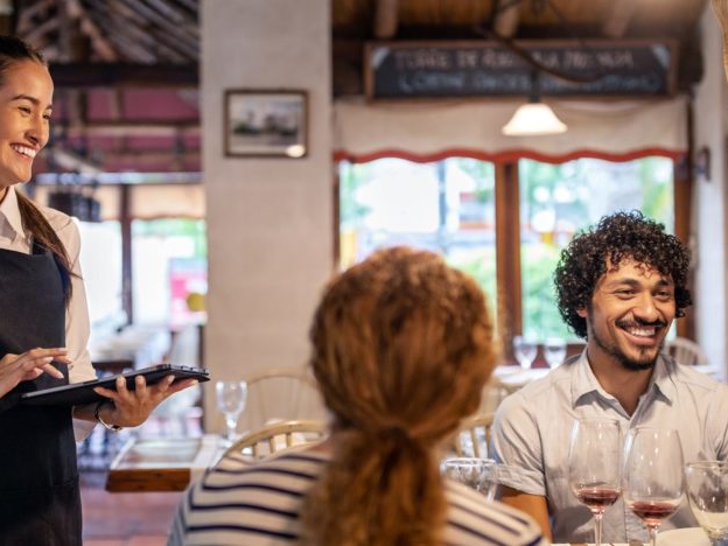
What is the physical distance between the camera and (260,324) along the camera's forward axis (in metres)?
5.80

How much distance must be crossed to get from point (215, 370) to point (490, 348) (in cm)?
480

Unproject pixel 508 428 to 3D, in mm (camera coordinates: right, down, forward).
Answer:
(301, 326, 2284)

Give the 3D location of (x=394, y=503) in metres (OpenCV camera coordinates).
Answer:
(0.03, 0.22, 1.05)

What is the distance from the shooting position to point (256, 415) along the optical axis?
17.3 ft

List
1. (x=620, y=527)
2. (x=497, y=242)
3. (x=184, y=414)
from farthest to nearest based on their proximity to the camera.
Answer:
(x=184, y=414) → (x=497, y=242) → (x=620, y=527)

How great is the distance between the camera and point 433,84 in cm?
639

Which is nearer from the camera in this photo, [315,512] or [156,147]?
[315,512]

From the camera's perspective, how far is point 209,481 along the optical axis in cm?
116

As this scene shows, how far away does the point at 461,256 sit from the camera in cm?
689

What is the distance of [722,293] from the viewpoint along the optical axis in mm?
5950

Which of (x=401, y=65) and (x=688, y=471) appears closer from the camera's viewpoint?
(x=688, y=471)

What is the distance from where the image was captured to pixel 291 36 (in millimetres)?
5812

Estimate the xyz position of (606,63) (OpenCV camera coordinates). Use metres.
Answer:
(1.41, -1.22, 6.36)

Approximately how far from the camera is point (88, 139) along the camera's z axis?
1418 cm

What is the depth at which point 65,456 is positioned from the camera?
204 cm

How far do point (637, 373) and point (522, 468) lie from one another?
0.36 metres

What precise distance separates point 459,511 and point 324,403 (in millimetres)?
176

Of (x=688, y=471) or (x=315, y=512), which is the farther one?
(x=688, y=471)

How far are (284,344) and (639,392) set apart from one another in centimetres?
357

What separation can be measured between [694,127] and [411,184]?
172 centimetres

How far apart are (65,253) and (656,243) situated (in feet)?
4.16

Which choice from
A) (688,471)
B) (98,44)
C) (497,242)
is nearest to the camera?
(688,471)
